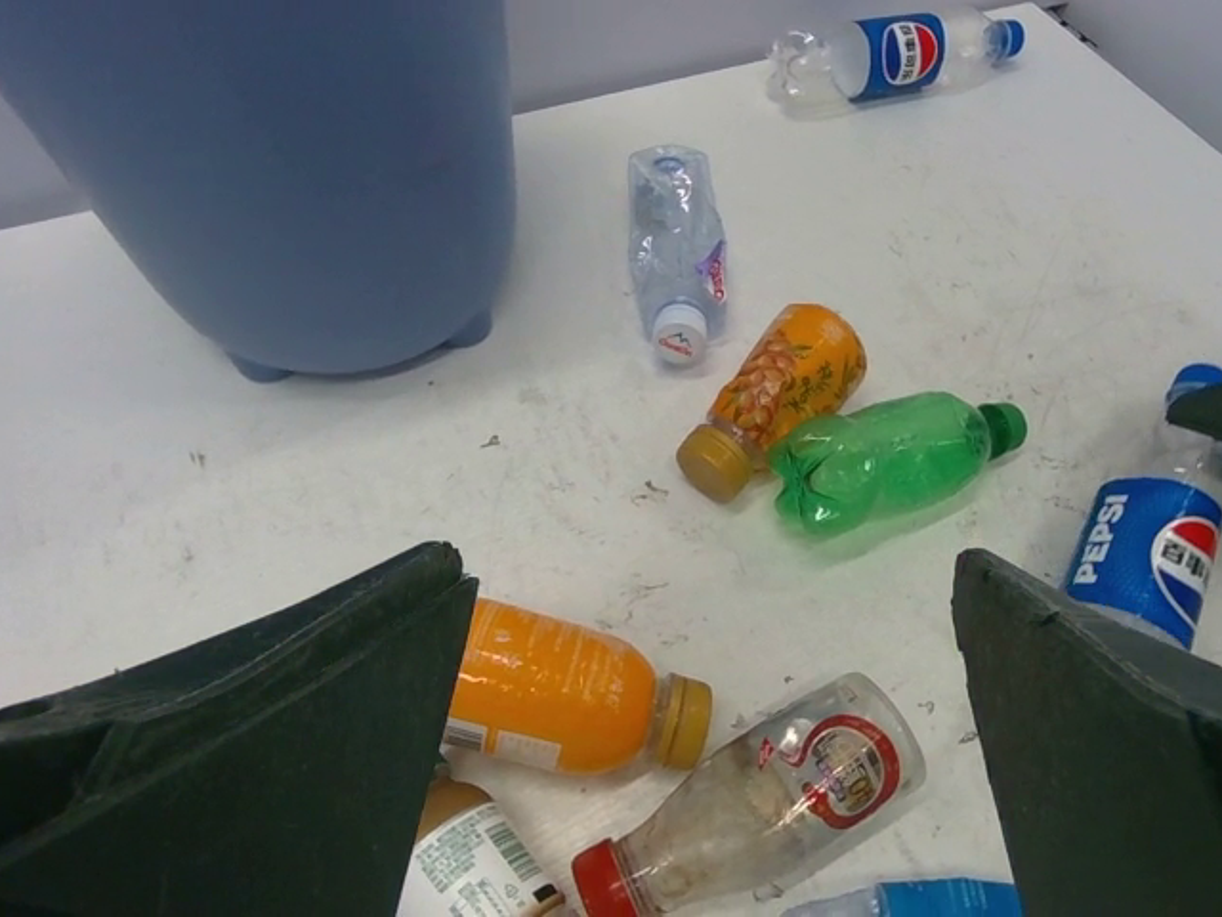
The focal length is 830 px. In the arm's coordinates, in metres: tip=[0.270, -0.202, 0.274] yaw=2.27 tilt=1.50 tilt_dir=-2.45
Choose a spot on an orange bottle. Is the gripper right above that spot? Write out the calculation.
Orange bottle: pixel (568, 705)
Going straight down, the gripper lands at: (657, 828)
Offset right in the image ≈ -0.040 m
Offset up in the image ≈ 0.041 m
Image right, in the arm's axes = (cos(yaw), sin(yaw)) = (cos(2.27), sin(2.27)) = (-0.644, 0.765)
Image up, in the arm's axes = (-sin(yaw), cos(yaw)) = (-0.765, -0.644)
Move = offset right · image right + offset up · image up = -0.040 · (-0.644, 0.765) + 0.041 · (-0.765, -0.644) = (-0.006, -0.057) m
New position = tip + move = (0.270, -0.202) + (-0.006, -0.057) = (0.264, -0.259) m
Distance to move = √((-0.006)² + (-0.057)²) = 0.057 m
Lined up (within 0.02 m)? 0.057 ≥ 0.02, so no
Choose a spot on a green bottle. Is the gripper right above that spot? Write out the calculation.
Green bottle: pixel (871, 463)
Going straight down, the gripper lands at: (657, 828)
Offset right in the image ≈ 0.093 m
Offset up in the image ≈ 0.165 m
Image right, in the arm's axes = (cos(yaw), sin(yaw)) = (cos(2.27), sin(2.27)) = (-0.644, 0.765)
Image up, in the arm's axes = (-sin(yaw), cos(yaw)) = (-0.765, -0.644)
Move = offset right · image right + offset up · image up = 0.093 · (-0.644, 0.765) + 0.165 · (-0.765, -0.644) = (-0.186, -0.035) m
New position = tip + move = (0.270, -0.202) + (-0.186, -0.035) = (0.084, -0.237) m
Distance to move = √((-0.186)² + (-0.035)²) = 0.189 m
Lined up (within 0.02 m)? 0.189 ≥ 0.02, so no
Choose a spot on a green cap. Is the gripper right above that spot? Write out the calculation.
Green cap: pixel (1005, 421)
Going straight down, the gripper lands at: (657, 828)
Offset right in the image ≈ 0.184 m
Offset up in the image ≈ 0.225 m
Image right, in the arm's axes = (cos(yaw), sin(yaw)) = (cos(2.27), sin(2.27)) = (-0.644, 0.765)
Image up, in the arm's axes = (-sin(yaw), cos(yaw)) = (-0.765, -0.644)
Move = offset right · image right + offset up · image up = 0.184 · (-0.644, 0.765) + 0.225 · (-0.765, -0.644) = (-0.291, -0.004) m
New position = tip + move = (0.270, -0.202) + (-0.291, -0.004) = (-0.021, -0.206) m
Distance to move = √((-0.291)² + (-0.004)²) = 0.291 m
Lined up (within 0.02 m)? 0.291 ≥ 0.02, so no
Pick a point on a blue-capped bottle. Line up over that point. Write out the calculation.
Blue-capped bottle: pixel (1152, 533)
Going straight down, the gripper lands at: (657, 828)
Offset right in the image ≈ 0.217 m
Offset up in the image ≈ 0.123 m
Image right, in the arm's axes = (cos(yaw), sin(yaw)) = (cos(2.27), sin(2.27)) = (-0.644, 0.765)
Image up, in the arm's axes = (-sin(yaw), cos(yaw)) = (-0.765, -0.644)
Move = offset right · image right + offset up · image up = 0.217 · (-0.644, 0.765) + 0.123 · (-0.765, -0.644) = (-0.234, 0.087) m
New position = tip + move = (0.270, -0.202) + (-0.234, 0.087) = (0.036, -0.115) m
Distance to move = √((-0.234)² + 0.087²) = 0.250 m
Already lined up (within 0.02 m)? 0.250 ≥ 0.02, so no
